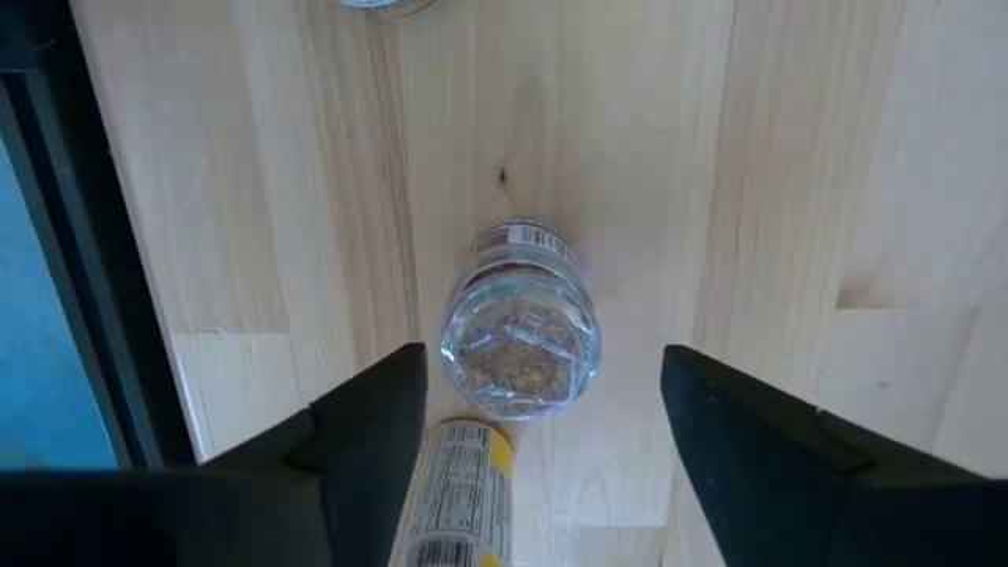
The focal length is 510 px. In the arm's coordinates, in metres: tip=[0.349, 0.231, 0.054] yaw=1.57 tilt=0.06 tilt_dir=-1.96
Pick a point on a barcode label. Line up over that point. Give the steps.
Barcode label: pixel (523, 235)
Where the gripper would land: (549, 352)
Gap right in the image ≈ -0.007 m
Gap up in the image ≈ 0.015 m
Image right, in the arm's axes = (cos(yaw), sin(yaw)) = (cos(1.57), sin(1.57)) = (0.001, 1.000)
Image up, in the arm's axes = (-sin(yaw), cos(yaw)) = (-1.000, 0.001)
Move = gap right × image right + gap up × image up = -0.007 × (0.001, 1.000) + 0.015 × (-1.000, 0.001) = (-0.015, -0.007) m
New position = tip + move = (0.349, 0.231) + (-0.015, -0.007) = (0.334, 0.224) m
Length of the move = √((-0.015)² + (-0.007)²) = 0.017 m
Already lined up (within 0.02 m)? 0.017 < 0.02, so yes
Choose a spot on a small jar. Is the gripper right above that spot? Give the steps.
Small jar: pixel (520, 333)
Where the gripper would land: (549, 352)
Gap right in the image ≈ -0.007 m
Gap up in the image ≈ 0.004 m
Image right, in the arm's axes = (cos(yaw), sin(yaw)) = (cos(1.57), sin(1.57)) = (0.001, 1.000)
Image up, in the arm's axes = (-sin(yaw), cos(yaw)) = (-1.000, 0.001)
Move = gap right × image right + gap up × image up = -0.007 × (0.001, 1.000) + 0.004 × (-1.000, 0.001) = (-0.004, -0.007) m
New position = tip + move = (0.349, 0.231) + (-0.004, -0.007) = (0.345, 0.224) m
Length of the move = √((-0.004)² + (-0.007)²) = 0.008 m
Lined up (within 0.02 m)? 0.008 < 0.02, so yes
